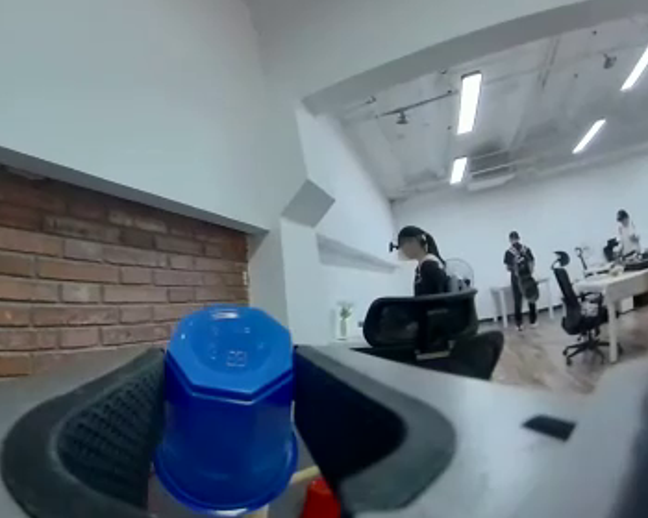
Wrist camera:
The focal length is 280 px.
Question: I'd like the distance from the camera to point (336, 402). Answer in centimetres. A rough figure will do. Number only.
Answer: 8

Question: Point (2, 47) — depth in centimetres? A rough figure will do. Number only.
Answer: 21

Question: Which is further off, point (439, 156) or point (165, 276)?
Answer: point (439, 156)

